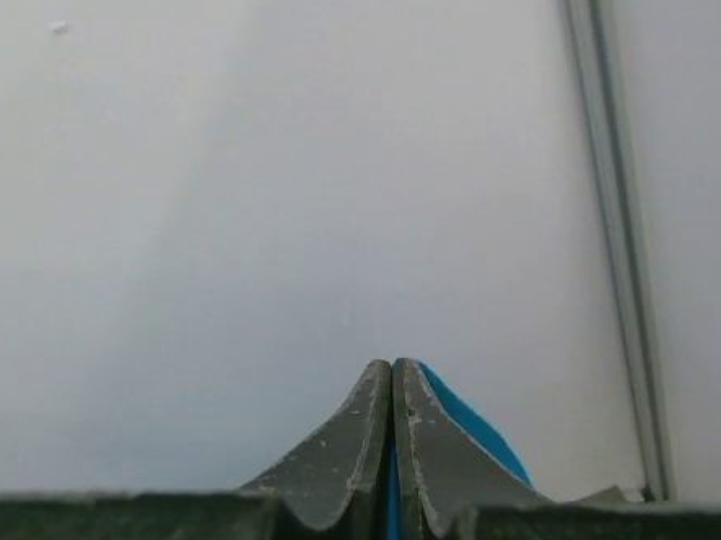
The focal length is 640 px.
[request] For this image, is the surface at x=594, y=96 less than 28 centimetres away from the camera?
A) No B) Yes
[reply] A
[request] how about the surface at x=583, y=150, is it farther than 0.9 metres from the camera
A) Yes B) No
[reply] B
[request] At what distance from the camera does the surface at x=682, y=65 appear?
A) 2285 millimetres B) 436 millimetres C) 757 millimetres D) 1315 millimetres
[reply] B
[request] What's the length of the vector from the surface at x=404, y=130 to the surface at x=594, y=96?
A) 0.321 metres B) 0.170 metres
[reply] B
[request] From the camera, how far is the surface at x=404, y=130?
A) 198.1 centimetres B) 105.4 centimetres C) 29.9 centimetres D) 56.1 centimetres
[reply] D
